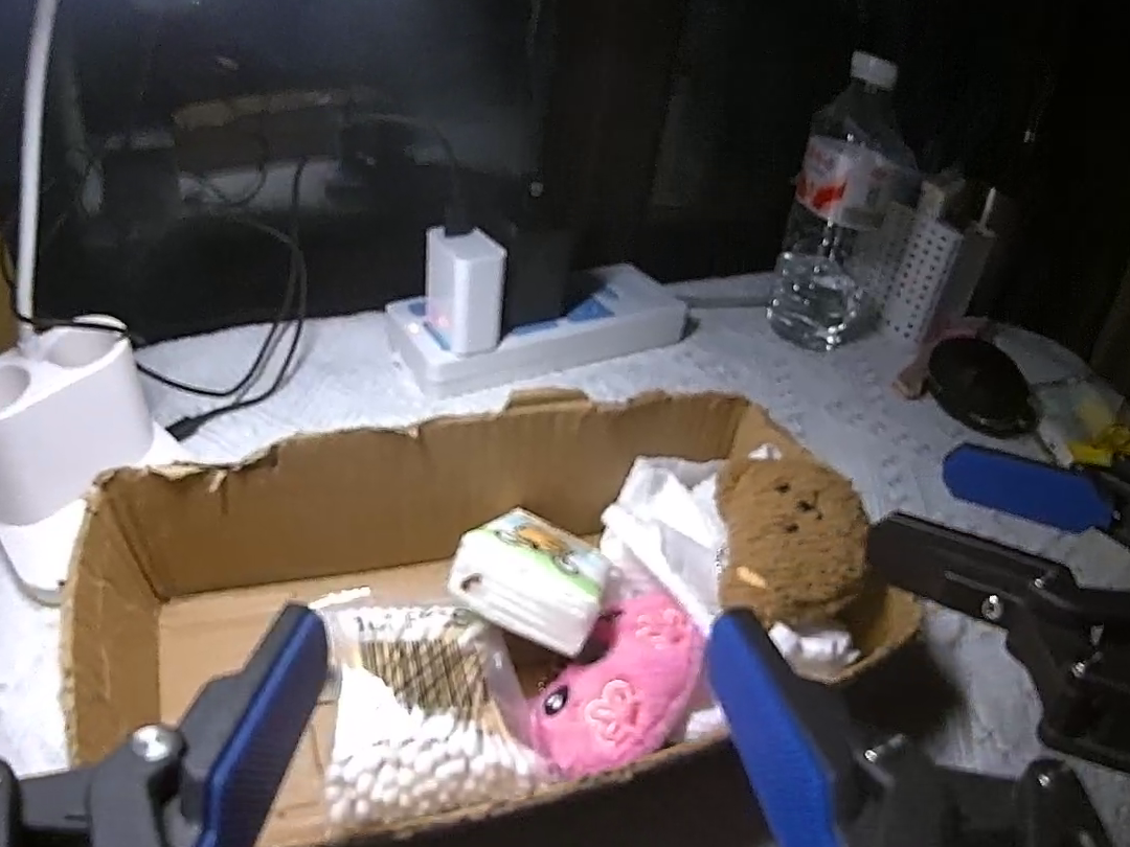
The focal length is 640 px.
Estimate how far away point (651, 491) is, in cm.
26.2
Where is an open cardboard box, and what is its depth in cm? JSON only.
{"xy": [131, 553], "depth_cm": 19.9}
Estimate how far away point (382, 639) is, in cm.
19.1
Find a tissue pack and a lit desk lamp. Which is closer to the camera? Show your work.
Tissue pack: at (534, 579), depth: about 19.4 cm
Lit desk lamp: at (47, 449), depth: about 22.2 cm
Comparison: 19.4 < 22.2
Closer to the camera: tissue pack
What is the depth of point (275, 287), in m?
0.371
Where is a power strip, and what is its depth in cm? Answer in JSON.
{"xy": [539, 334], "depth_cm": 36.9}
